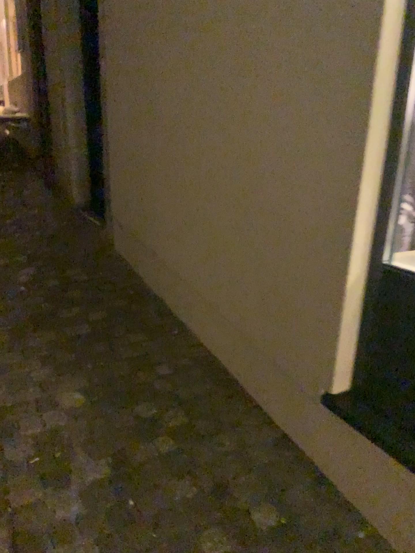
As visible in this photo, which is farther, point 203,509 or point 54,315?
point 54,315

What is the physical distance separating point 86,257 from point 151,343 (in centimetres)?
125

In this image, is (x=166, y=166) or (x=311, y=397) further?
(x=166, y=166)

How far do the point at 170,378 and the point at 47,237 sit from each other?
210 cm

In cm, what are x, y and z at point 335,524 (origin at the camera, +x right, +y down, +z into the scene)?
(40, 79, 145)

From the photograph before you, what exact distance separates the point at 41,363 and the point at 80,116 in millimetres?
3004

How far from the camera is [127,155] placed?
3.02 meters

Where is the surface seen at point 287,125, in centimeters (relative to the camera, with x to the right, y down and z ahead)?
(27, -49, 158)

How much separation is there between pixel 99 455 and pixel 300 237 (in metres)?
1.06

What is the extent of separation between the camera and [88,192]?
4621 millimetres

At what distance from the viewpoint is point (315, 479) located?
1.59m

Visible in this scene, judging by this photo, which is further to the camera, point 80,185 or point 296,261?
point 80,185

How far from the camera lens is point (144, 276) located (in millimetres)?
2994

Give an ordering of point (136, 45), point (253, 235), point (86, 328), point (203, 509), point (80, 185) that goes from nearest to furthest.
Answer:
point (203, 509), point (253, 235), point (86, 328), point (136, 45), point (80, 185)

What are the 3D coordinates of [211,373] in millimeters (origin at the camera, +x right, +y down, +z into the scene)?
(24, 482, 2168)

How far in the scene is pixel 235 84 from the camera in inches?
72.1

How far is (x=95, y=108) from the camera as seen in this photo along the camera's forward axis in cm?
431

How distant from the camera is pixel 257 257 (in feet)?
6.09

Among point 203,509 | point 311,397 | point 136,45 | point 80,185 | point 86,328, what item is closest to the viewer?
point 203,509

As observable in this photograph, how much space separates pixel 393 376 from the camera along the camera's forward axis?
140 centimetres

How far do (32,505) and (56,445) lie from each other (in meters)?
0.26

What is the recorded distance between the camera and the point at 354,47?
4.23ft

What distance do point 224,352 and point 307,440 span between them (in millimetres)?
615
